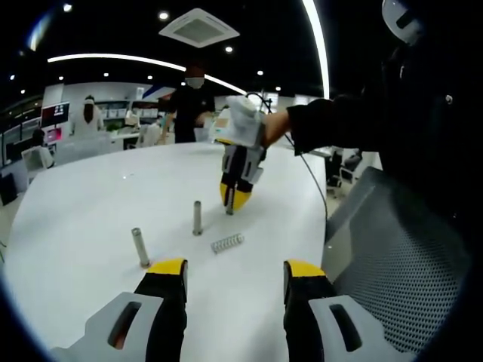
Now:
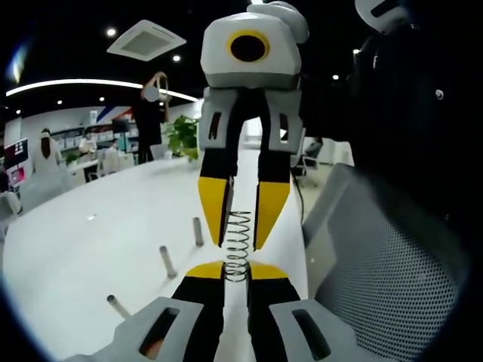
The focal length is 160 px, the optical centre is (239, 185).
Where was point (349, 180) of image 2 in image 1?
[375, 184]
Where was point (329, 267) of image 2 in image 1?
[343, 261]
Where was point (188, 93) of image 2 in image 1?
[236, 84]
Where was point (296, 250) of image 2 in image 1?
[317, 240]
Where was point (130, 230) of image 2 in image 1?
[166, 193]
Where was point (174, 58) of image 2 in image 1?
[227, 49]
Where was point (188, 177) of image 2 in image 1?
hidden
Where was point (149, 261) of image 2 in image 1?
[179, 220]
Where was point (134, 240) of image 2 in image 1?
[168, 202]
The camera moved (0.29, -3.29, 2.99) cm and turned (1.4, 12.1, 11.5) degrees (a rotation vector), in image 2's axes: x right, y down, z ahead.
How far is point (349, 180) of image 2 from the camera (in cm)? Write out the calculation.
Match in image 1: (375, 184)
Lens distortion: too large to triangulate
Depth by eye ≈ 24.2 cm
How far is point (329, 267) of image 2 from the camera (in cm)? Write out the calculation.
Match in image 1: (343, 261)
Lens distortion: too large to triangulate
Depth by eye ≈ 20.3 cm
